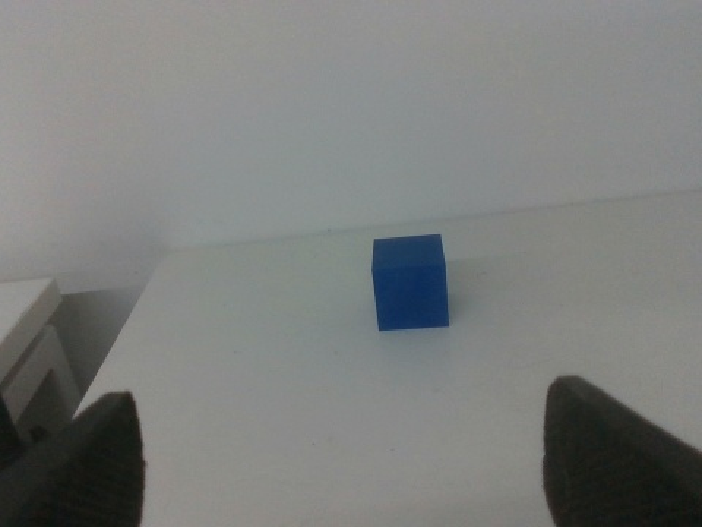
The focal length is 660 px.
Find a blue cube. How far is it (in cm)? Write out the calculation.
Pixel: (411, 281)
Edge pixels: (406, 236), (413, 328)
Apparent size = √((413 - 406)² + (328 - 236)²) = 92 px
Real size ≈ 6.7 cm
Depth = focal length × real size / apparent size = 660 × 6.7 / 92 = 48.1 cm
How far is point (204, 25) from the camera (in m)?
0.579
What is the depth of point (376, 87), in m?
0.596
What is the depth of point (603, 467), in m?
0.096
